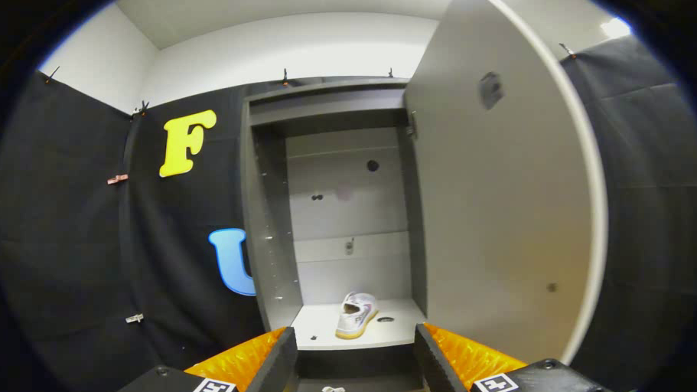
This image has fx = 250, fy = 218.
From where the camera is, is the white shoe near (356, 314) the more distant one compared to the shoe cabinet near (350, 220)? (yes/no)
no

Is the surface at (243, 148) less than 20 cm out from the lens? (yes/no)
no

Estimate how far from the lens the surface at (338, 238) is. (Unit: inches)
about 27.5 in

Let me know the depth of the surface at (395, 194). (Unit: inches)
about 27.7 in

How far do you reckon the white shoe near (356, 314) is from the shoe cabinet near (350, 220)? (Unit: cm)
about 30.0 cm

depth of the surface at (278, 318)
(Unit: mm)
about 461 mm

